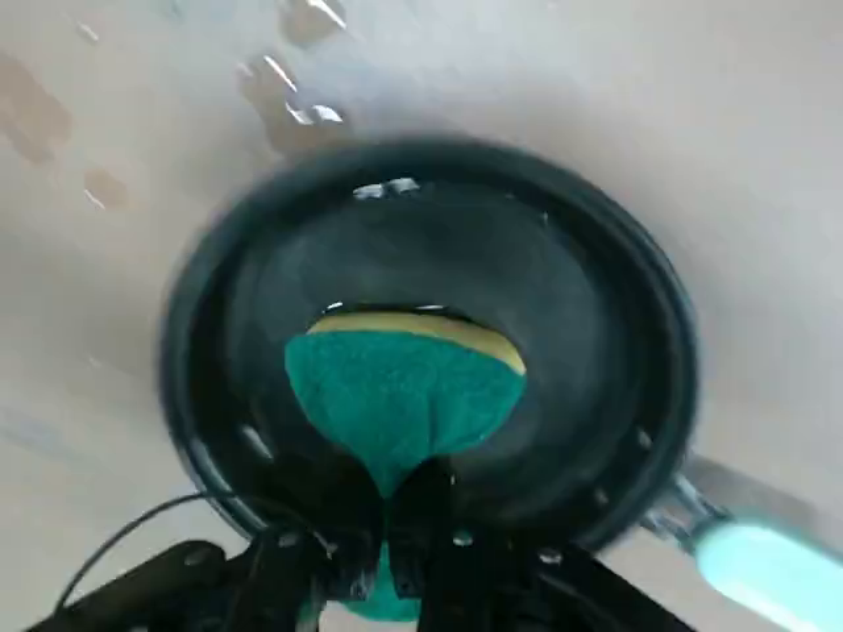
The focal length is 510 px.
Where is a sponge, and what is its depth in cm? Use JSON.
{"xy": [405, 389], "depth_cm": 13.8}
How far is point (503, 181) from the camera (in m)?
0.14
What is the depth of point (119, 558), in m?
0.23
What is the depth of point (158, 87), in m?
0.15
